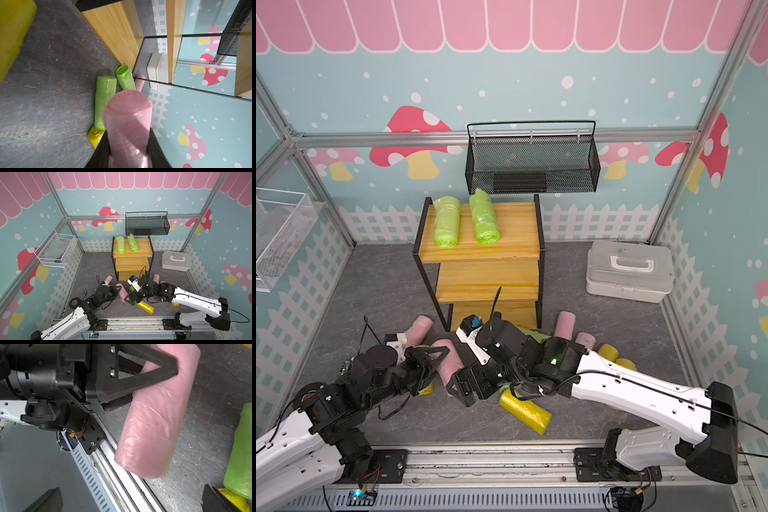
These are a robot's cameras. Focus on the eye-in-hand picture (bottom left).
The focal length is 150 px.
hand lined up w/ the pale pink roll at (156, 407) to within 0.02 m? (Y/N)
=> N
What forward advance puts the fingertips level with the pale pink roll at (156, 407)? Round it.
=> 0.07 m
